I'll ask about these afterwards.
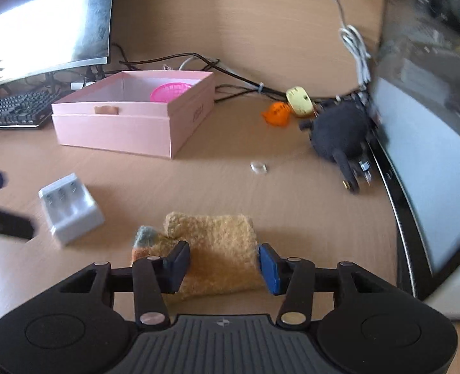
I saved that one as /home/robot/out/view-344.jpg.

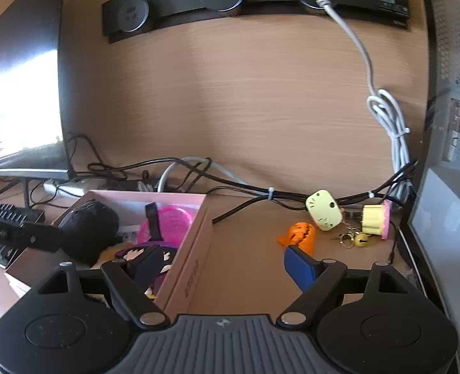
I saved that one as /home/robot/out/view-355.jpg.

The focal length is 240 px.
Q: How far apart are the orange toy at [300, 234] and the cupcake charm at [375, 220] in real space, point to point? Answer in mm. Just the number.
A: 111
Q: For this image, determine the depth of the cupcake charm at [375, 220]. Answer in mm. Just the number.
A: 280
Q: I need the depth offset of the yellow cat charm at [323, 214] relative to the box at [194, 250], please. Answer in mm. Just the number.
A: 67
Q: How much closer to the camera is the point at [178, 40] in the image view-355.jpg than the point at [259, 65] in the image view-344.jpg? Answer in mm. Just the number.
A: 136
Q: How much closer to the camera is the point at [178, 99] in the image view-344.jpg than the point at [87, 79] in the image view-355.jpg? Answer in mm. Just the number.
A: 124
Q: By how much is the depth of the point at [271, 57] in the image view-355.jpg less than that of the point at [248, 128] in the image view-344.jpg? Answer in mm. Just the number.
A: 64
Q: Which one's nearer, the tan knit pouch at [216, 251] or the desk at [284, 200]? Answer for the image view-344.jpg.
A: tan knit pouch
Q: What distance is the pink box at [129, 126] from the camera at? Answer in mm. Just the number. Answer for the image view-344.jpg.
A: 260
